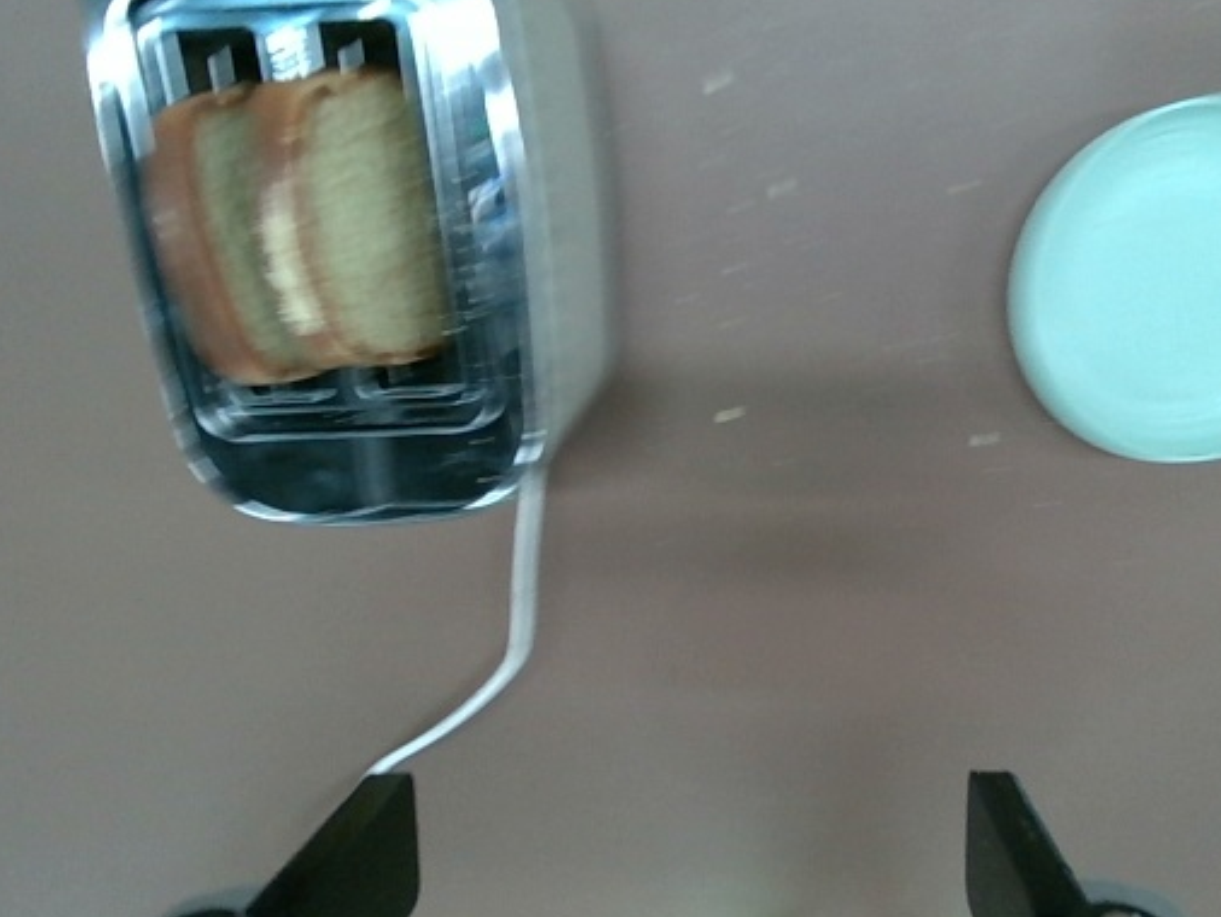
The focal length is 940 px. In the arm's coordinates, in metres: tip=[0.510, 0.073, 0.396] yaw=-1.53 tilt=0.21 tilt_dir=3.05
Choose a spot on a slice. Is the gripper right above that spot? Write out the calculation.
Slice: pixel (201, 184)
Going straight down, the gripper lands at: (752, 346)
Error right in the image ≈ -0.176 m
Error up in the image ≈ 0.102 m
Image right, in the arm's axes = (cos(yaw), sin(yaw)) = (cos(-1.53), sin(-1.53)) = (0.041, -0.999)
Image up, in the arm's axes = (-sin(yaw), cos(yaw)) = (0.999, 0.041)
Move = error right × image right + error up × image up = -0.176 × (0.041, -0.999) + 0.102 × (0.999, 0.041) = (0.095, 0.180) m
Goal = tip + move = (0.510, 0.073) + (0.095, 0.180) = (0.605, 0.253) m
Distance to move = √(0.095² + 0.180²) = 0.204 m
Lined up (within 0.02 m)? 0.204 ≥ 0.02, so no
